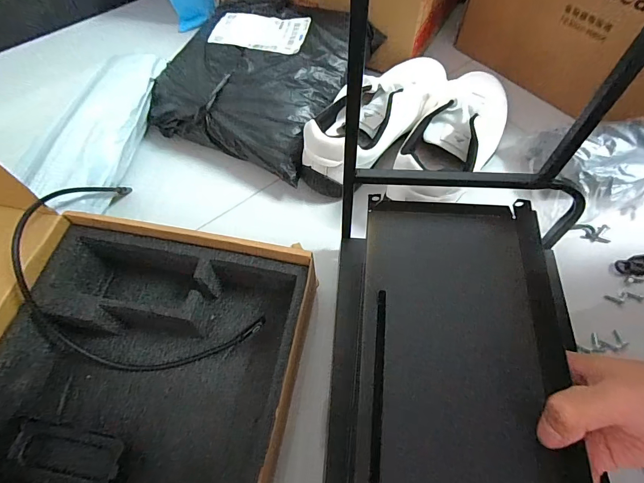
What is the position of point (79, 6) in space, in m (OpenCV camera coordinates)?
(-0.428, -0.414, 0.645)

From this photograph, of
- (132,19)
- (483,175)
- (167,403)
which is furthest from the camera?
(132,19)

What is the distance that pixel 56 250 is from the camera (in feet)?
1.167

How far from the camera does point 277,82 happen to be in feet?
1.478

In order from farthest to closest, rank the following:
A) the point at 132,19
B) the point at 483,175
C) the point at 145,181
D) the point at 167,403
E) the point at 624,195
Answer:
the point at 132,19, the point at 145,181, the point at 624,195, the point at 167,403, the point at 483,175

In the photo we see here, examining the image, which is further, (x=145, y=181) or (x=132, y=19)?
(x=132, y=19)

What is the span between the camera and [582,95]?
48.1 centimetres

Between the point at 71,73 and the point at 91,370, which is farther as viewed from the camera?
the point at 71,73

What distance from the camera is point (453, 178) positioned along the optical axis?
0.969 ft

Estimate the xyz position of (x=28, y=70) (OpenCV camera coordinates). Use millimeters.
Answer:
(-513, -300, 641)

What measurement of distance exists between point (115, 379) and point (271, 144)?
0.986 ft

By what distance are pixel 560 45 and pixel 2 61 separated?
2.879 feet

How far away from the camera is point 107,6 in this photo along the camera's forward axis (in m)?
0.666

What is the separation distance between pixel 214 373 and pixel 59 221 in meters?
0.215

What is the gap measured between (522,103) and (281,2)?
15.76 inches

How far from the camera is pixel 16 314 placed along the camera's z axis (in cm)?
32.7

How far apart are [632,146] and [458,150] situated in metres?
0.202

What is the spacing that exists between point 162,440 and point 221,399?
0.058 metres

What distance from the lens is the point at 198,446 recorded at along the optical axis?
1.048ft

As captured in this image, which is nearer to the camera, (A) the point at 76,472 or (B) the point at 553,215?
(A) the point at 76,472

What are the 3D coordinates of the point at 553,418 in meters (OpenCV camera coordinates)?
(0.133, 0.101, 0.202)

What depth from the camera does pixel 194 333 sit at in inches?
14.59

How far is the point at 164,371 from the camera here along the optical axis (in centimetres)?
35.5
